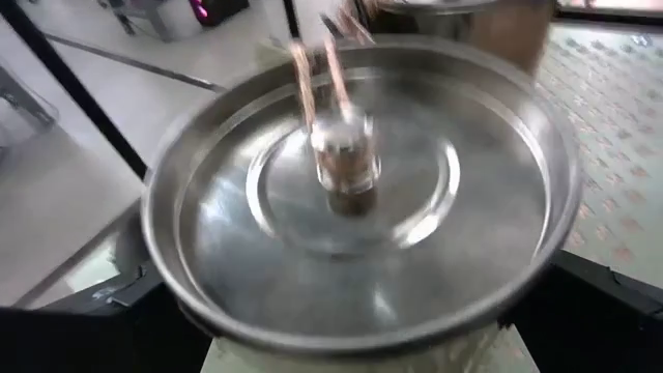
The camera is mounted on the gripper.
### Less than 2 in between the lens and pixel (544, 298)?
nope

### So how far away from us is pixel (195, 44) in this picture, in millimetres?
2897 mm

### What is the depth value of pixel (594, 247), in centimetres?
29.0 cm

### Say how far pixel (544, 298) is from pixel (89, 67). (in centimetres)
368.8 cm

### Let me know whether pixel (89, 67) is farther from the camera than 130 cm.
yep

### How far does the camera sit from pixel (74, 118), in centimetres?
234.7 cm

